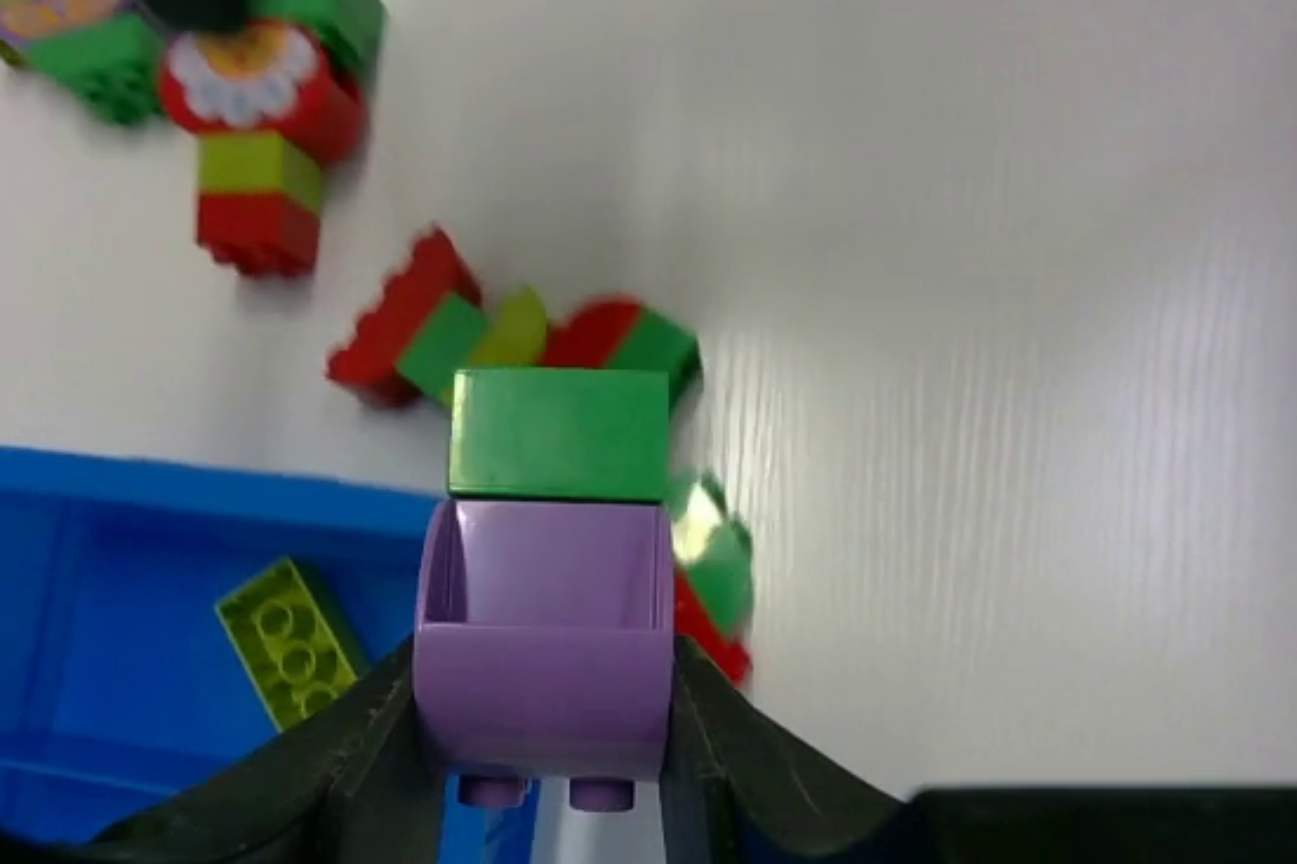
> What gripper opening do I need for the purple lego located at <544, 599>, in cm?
Around 3.2 cm, I'd say.
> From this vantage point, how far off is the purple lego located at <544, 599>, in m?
Roughly 0.127 m.
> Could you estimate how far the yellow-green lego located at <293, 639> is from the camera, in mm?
Roughly 306 mm from the viewpoint.
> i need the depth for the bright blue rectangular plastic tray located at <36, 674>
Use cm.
32.6 cm from the camera.
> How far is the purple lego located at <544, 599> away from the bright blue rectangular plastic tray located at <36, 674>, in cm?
I get 28.0 cm.
